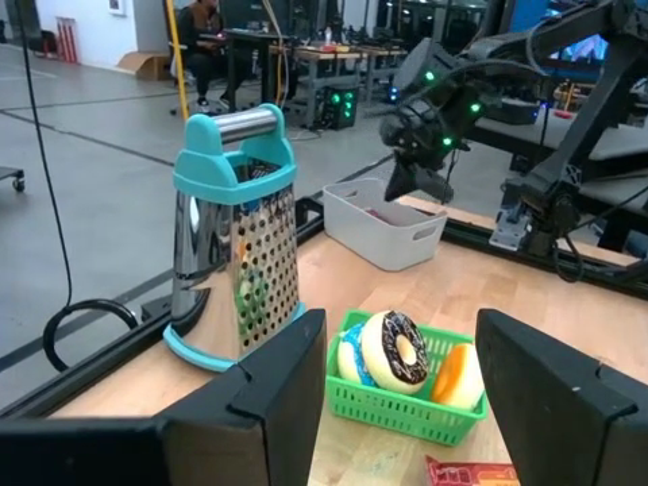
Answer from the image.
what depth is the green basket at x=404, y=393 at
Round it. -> 39 cm.
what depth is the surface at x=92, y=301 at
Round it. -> 142 cm.
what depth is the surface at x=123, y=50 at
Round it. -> 616 cm.
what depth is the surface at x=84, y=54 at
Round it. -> 636 cm.
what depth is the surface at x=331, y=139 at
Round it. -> 458 cm.
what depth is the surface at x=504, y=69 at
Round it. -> 54 cm.
